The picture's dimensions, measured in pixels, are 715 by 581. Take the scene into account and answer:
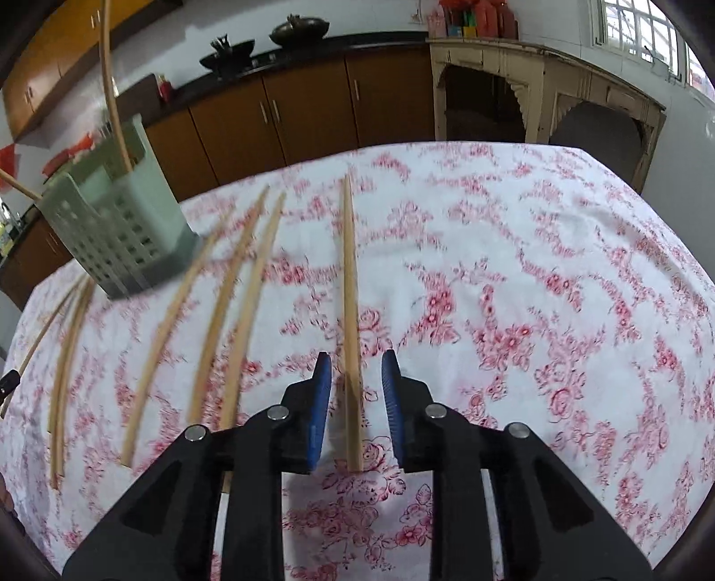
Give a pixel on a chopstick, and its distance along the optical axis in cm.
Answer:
(350, 286), 18.0 cm

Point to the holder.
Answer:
(120, 223)

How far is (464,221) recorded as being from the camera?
0.693ft

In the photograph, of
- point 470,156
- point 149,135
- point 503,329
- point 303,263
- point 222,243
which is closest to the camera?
point 503,329

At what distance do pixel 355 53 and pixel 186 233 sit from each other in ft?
3.956

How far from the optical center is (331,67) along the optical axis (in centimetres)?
92.7

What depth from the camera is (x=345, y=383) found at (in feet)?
0.445

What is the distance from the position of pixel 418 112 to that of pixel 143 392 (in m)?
1.470

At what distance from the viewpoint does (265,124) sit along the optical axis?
1.084 m

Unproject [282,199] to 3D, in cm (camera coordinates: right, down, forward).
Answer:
(-7.7, -9.3, 26.5)

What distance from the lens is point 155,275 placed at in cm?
20.6

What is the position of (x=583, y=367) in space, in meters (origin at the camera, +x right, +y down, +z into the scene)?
(0.134, 0.045, 0.118)

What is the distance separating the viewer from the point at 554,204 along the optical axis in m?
0.219

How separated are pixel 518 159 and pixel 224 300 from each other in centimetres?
36.9

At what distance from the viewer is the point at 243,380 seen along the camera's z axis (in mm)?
144

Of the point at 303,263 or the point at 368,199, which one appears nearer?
the point at 303,263

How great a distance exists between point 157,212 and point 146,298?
8.1cm

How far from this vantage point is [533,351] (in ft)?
0.435

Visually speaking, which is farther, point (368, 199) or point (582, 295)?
point (368, 199)
